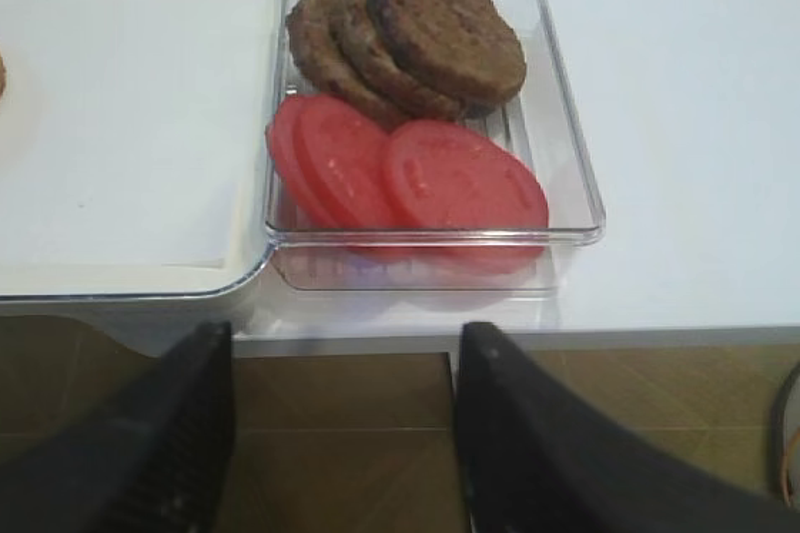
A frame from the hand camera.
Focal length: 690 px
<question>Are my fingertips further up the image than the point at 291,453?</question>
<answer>yep</answer>
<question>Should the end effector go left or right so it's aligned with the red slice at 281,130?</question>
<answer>left</answer>
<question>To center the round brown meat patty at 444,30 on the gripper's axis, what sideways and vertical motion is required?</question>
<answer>right by 0.049 m, up by 0.033 m</answer>
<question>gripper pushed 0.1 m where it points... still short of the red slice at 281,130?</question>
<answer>yep</answer>
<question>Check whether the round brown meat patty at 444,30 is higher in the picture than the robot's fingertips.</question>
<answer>yep</answer>
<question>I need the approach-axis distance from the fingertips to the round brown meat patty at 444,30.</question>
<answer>0.249 m</answer>
